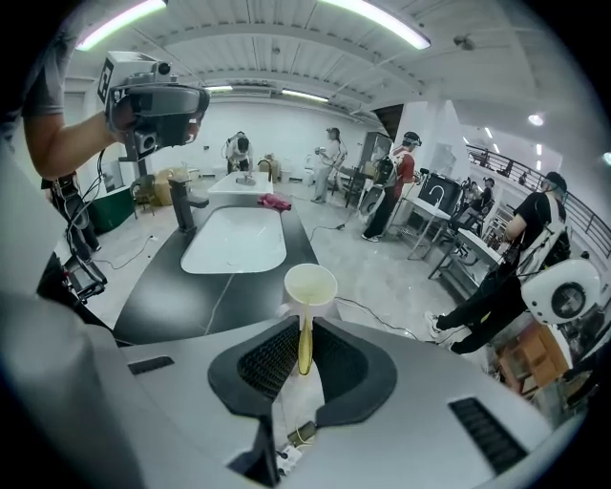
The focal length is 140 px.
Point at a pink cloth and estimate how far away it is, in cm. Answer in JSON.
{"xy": [270, 201], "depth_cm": 66.9}
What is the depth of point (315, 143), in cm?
406.0
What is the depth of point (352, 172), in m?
2.996
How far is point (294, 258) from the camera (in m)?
0.400
